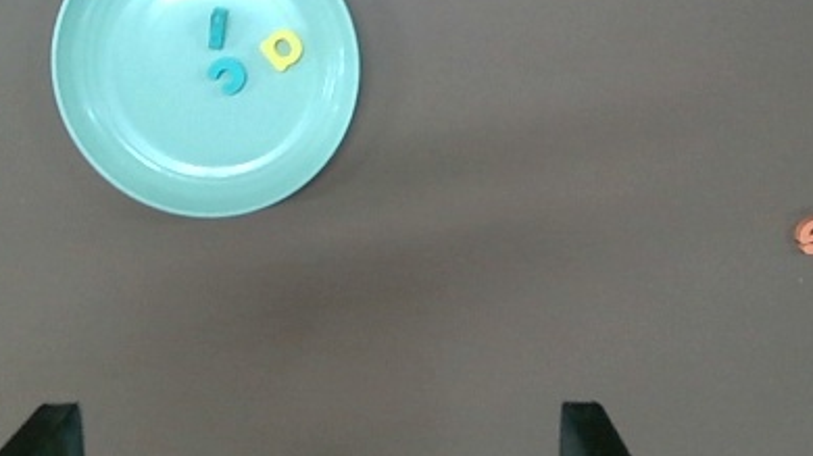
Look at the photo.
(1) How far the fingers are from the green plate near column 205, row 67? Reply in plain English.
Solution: The green plate near column 205, row 67 sits 40.0 cm from the gripper's fingertips.
